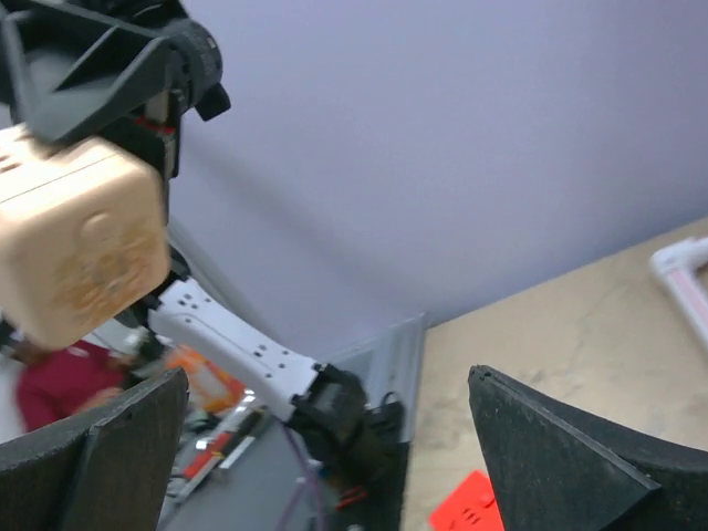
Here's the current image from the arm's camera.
What is the true 3D distance from the spot at pixel column 584, row 450 to the spot at pixel column 520, row 351 in mm? A rough figure will do. Answer in a sentence. Answer: The Euclidean distance from the spot at pixel column 584, row 450 to the spot at pixel column 520, row 351 measures 579 mm.
Does the spot at pixel column 520, row 351 or the spot at pixel column 415, row 325 sit farther from the camera? Answer in a sentence. Answer: In this photo, of the spot at pixel column 520, row 351 and the spot at pixel column 415, row 325, the more distant one is the spot at pixel column 415, row 325.
How far off is the spot at pixel column 201, row 145 from the spot at pixel column 386, row 189 in mm? A rough figure will do. Reply in plain English. Answer: Straight-line distance, the spot at pixel column 386, row 189 to the spot at pixel column 201, row 145: 294 mm.
What distance is the spot at pixel column 24, row 170 from the camera at in mm? A rough figure will do. Answer in a sentence. Answer: The spot at pixel column 24, row 170 lies at roughly 150 mm from the camera.
depth of the spot at pixel column 386, row 189
Measure in mm. A rough figure will do. Answer in a sentence. Answer: The distance between the lens and the spot at pixel column 386, row 189 is 711 mm.
How much distance separates the camera from the spot at pixel column 620, row 355 in mm? A rough figure will do. Answer in a sentence. Answer: The spot at pixel column 620, row 355 appears at a camera distance of 516 mm.
